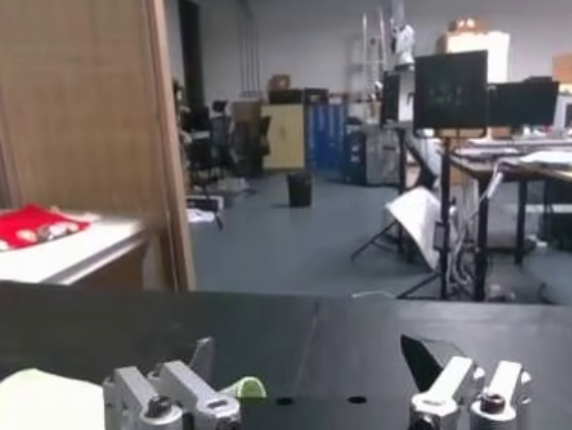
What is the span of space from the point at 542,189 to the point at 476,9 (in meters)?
4.016

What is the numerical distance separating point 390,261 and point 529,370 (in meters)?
2.991

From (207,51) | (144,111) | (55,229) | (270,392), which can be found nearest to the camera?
(270,392)

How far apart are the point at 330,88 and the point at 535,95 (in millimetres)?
4268

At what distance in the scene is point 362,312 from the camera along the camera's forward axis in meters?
0.623

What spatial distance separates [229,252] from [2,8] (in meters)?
2.544

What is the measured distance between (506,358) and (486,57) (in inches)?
72.16

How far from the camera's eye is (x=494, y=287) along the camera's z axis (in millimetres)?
2799

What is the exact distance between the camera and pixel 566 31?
6847 millimetres

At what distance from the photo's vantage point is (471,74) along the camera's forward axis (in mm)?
2098

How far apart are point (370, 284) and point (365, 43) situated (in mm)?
5347

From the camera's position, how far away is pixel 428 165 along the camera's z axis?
12.501 ft

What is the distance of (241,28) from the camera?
25.292 ft

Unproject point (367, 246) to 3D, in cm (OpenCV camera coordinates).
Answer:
(60.5, 23.7, 376.4)

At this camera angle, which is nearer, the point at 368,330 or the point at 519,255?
the point at 368,330

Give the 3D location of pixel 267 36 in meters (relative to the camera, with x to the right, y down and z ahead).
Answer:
(-0.277, -2.674, 7.648)

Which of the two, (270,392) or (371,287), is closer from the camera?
(270,392)

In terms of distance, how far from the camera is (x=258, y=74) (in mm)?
7787

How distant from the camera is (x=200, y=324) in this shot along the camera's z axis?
0.608 meters

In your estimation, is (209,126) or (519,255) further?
(209,126)

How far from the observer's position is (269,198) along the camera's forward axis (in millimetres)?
5884

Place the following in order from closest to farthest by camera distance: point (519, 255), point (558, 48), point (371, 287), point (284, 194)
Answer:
point (371, 287)
point (519, 255)
point (284, 194)
point (558, 48)

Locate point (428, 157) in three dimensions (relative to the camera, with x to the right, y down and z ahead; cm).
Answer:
(106.9, -42.8, 379.9)
